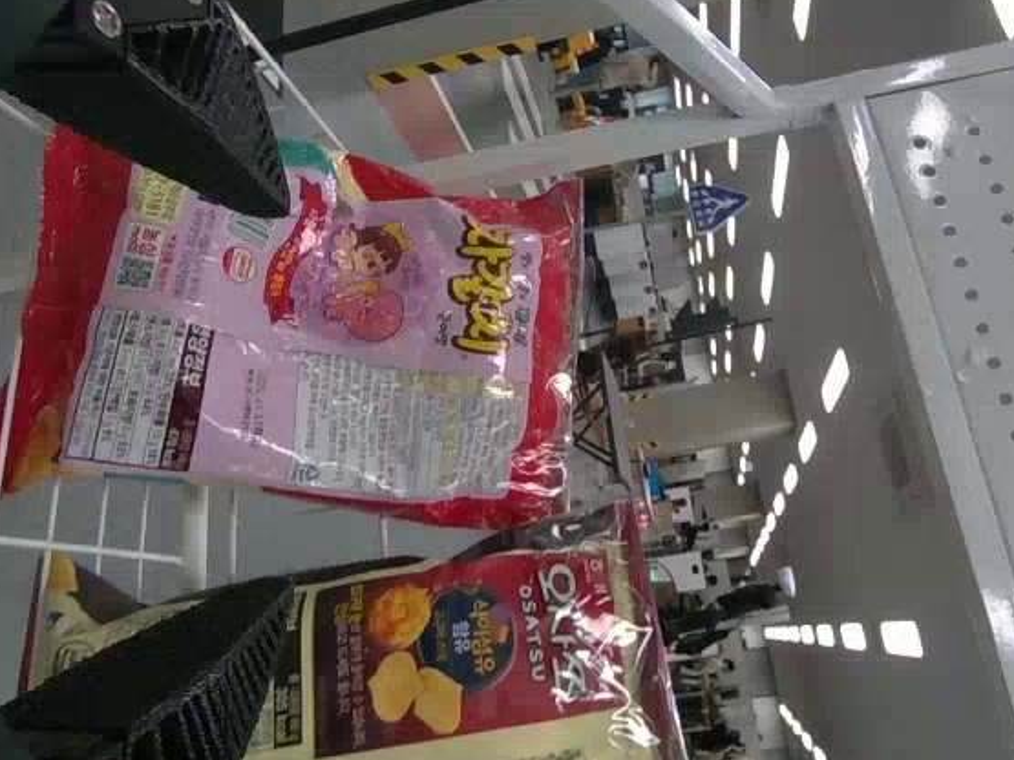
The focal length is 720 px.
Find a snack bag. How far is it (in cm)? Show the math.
Pixel: (364, 348)
Opposite edges: (27, 307), (573, 349)
Size in pixels = sqrt((573 - 27)^2 + (349 - 307)^2) = 548 px
Physical size ≈ 22.4 cm
Depth = focal length * physical size / size in pixels = 720 * 22.4 / 548 = 29.4 cm
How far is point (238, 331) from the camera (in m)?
0.283
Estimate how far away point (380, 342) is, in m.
0.315
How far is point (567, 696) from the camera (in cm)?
27.2
